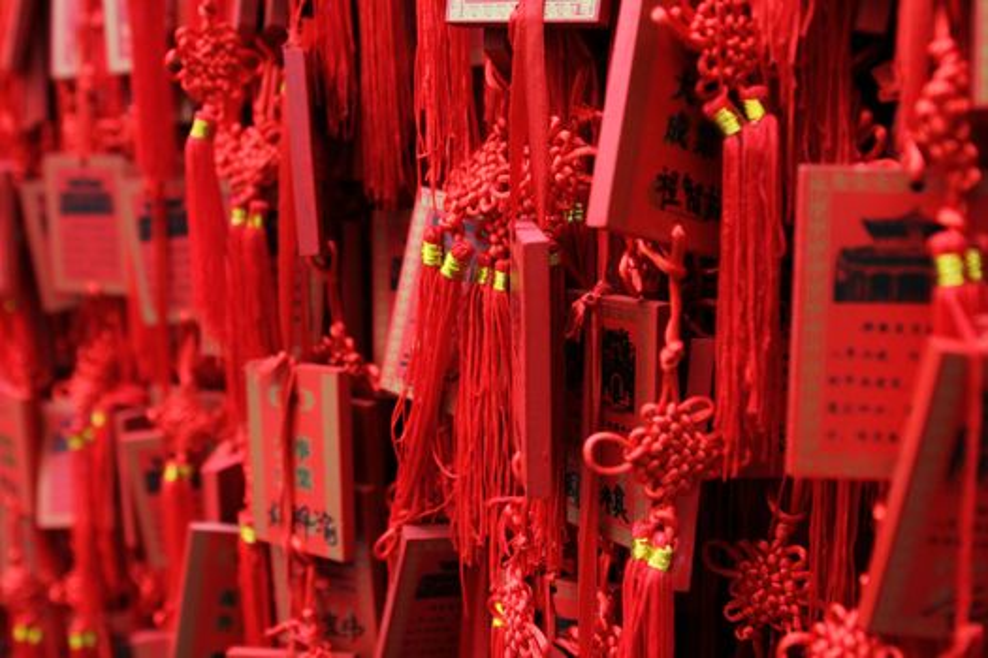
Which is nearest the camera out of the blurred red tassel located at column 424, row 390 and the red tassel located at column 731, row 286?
red tassel
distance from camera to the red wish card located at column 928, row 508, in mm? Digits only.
604
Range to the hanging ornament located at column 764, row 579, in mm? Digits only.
690
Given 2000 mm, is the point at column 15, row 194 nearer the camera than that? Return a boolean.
True
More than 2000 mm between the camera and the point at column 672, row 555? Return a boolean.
False
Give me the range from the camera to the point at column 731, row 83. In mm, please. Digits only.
655
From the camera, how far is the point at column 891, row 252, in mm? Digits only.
610
